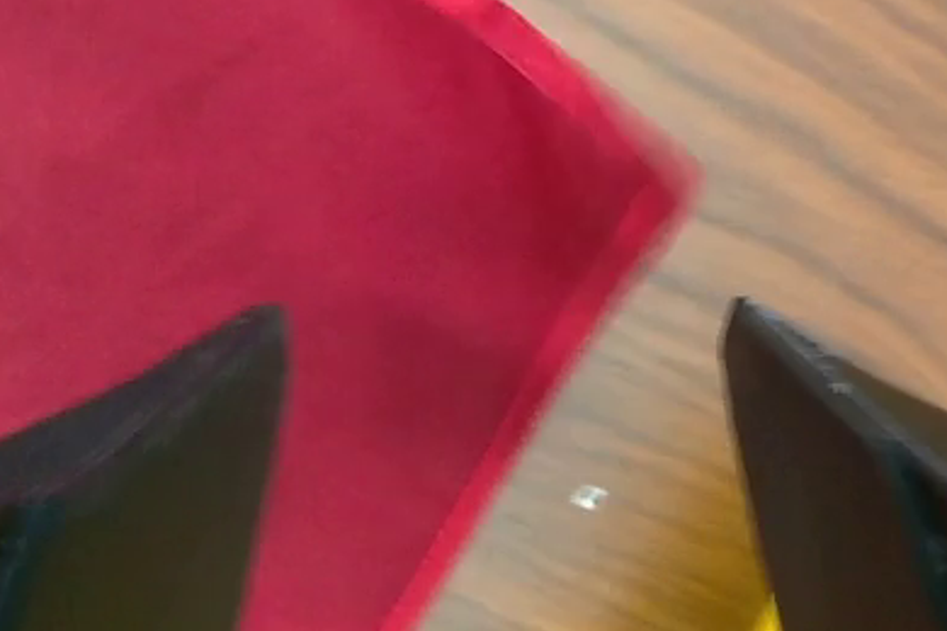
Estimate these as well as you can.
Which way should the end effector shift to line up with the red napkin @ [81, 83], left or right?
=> Left.
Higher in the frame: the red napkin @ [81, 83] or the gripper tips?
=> The red napkin @ [81, 83].
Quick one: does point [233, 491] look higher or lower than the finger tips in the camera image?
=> Lower.
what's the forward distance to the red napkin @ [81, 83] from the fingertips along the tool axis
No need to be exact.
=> Approx. 5 cm.
